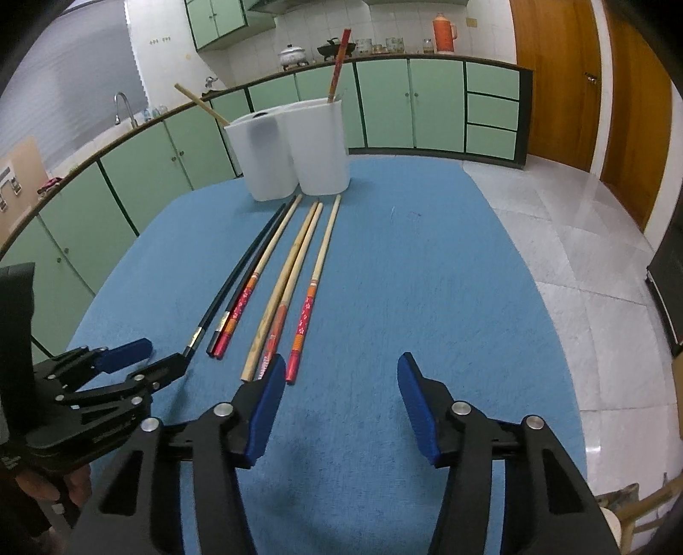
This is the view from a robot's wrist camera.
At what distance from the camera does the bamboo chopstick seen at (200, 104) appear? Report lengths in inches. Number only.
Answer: 8.8
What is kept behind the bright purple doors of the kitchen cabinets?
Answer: The cabinet doors are pale green, not purple, and they are closed, so the contents can't be seen.
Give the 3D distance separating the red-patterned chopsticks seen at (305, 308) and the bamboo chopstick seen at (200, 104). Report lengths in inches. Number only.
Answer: 11.1
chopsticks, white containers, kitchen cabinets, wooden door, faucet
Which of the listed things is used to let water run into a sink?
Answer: Faucet
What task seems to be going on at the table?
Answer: Sorting chopsticks into containers
